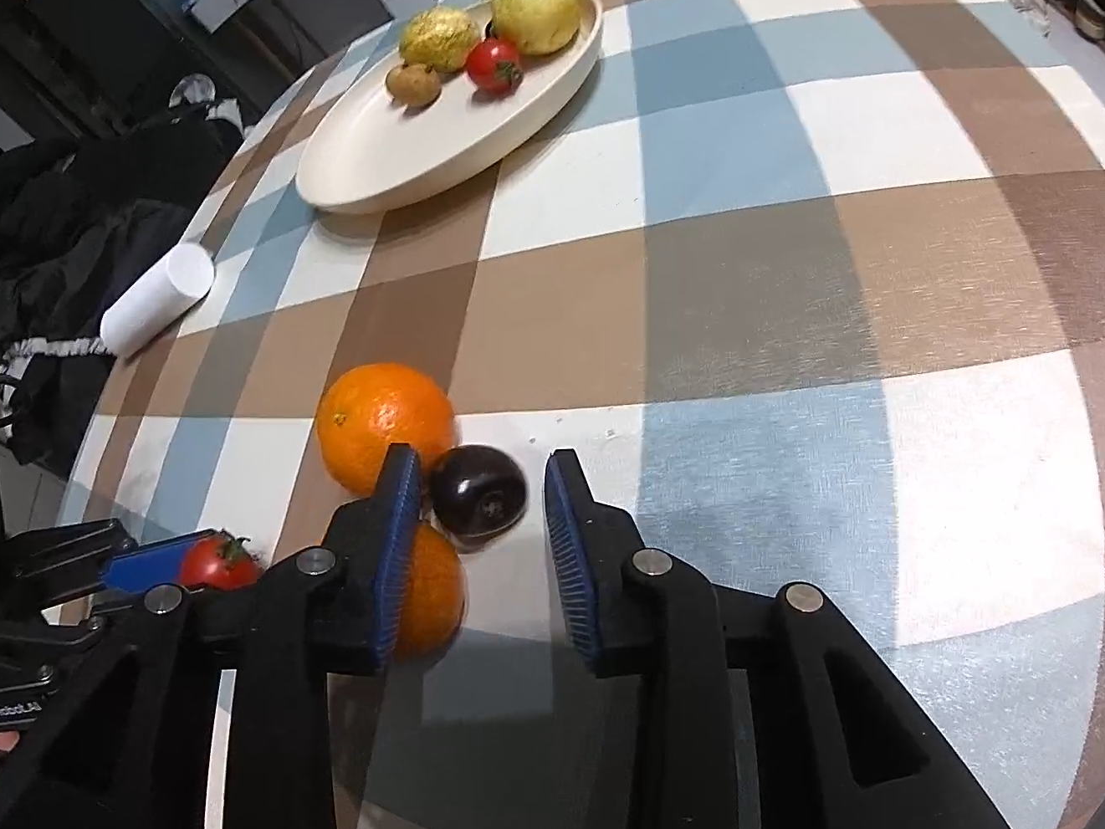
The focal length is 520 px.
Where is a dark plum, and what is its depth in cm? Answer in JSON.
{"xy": [480, 488], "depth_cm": 12.6}
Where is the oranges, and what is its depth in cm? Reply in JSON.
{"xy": [386, 426], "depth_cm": 13.8}
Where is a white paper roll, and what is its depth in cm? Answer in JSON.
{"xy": [156, 299], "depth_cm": 33.0}
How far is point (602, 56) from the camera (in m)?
0.245
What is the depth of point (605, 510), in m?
0.095
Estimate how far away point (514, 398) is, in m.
0.162
